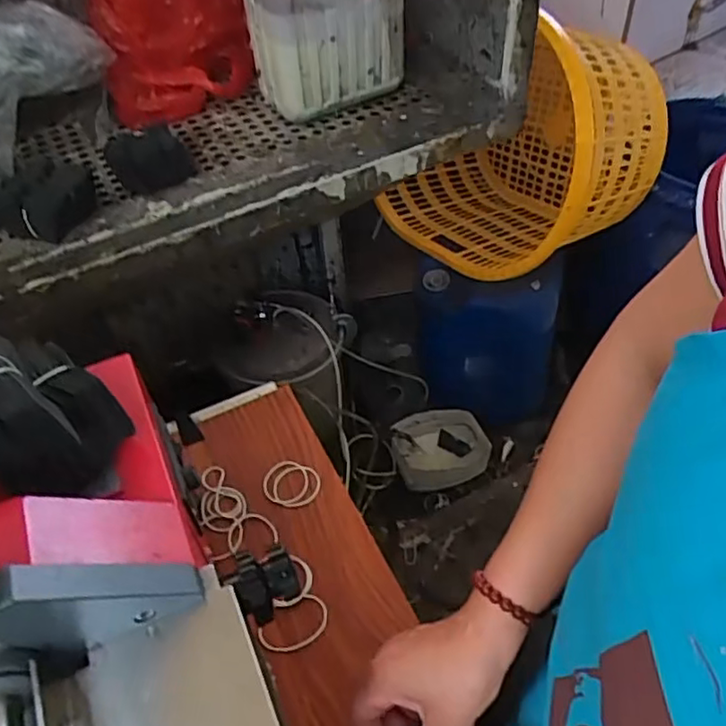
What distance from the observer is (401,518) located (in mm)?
1387

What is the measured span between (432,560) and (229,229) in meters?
0.812

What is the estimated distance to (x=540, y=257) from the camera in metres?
1.105

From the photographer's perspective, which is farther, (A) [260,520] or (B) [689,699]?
(A) [260,520]

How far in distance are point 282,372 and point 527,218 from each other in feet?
2.048

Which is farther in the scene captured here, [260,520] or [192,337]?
[192,337]

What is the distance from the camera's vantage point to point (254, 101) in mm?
988

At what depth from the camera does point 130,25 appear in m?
0.855

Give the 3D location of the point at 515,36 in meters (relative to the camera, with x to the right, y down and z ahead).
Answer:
(0.189, -0.404, 0.797)

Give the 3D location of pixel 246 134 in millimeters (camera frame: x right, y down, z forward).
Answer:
(-167, -328, 928)

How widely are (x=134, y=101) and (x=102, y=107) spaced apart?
1.85 inches

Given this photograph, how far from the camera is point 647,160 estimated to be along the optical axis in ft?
3.656

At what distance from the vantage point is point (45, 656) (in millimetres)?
349

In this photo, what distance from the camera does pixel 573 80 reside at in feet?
3.116

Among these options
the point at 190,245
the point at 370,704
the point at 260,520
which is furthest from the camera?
the point at 190,245

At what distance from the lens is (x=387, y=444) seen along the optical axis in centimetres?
136.6

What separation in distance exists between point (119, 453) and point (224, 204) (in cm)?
43.1

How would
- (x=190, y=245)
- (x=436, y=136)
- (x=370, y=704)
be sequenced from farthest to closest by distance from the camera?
(x=436, y=136), (x=190, y=245), (x=370, y=704)

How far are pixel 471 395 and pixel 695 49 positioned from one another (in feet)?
3.309

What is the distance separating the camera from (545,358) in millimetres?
1395

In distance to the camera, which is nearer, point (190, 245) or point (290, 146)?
point (190, 245)

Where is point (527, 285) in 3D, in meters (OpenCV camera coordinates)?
(0.307, -0.145, 1.203)

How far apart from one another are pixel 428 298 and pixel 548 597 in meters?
0.902
